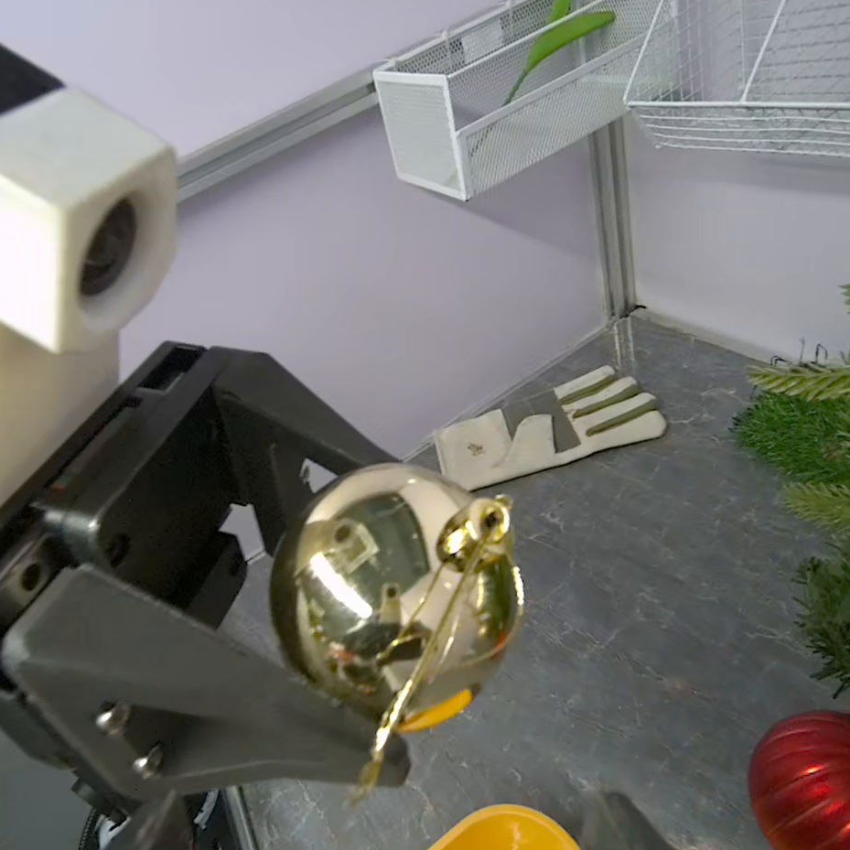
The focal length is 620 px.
In the frame, the red bauble relative to the gold ball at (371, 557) is on the right.
depth from camera, the red bauble vs the gold ball: farther
In this shot, the vertical image direction of the gold ball with respect to the red bauble is up.
